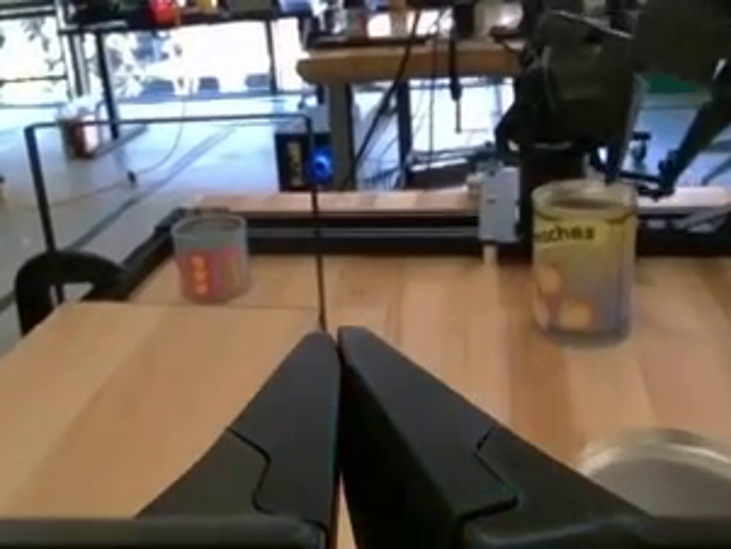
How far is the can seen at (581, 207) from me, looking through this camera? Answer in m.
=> 0.520m
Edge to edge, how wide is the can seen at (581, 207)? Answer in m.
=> 0.063m
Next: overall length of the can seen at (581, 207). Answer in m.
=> 0.105m
